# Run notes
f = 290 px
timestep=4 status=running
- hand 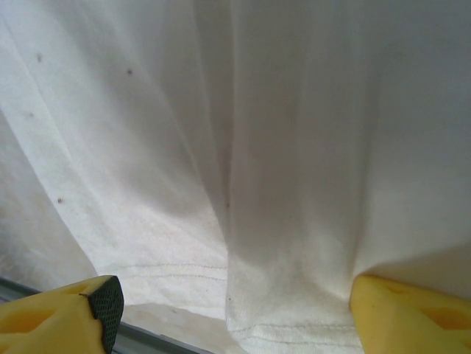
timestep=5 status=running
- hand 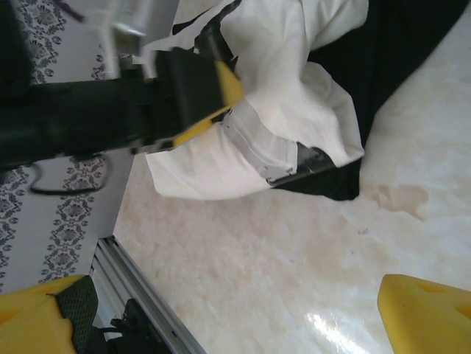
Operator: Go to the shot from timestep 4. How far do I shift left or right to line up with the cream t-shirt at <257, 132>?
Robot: right by 0.2 in
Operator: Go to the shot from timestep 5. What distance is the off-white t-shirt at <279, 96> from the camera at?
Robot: 9.4 in
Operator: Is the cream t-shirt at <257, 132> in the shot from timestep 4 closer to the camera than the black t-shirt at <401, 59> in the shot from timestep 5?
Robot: yes
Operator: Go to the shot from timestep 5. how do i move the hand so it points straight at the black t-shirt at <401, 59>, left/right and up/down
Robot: right by 5.8 in, up by 2.3 in
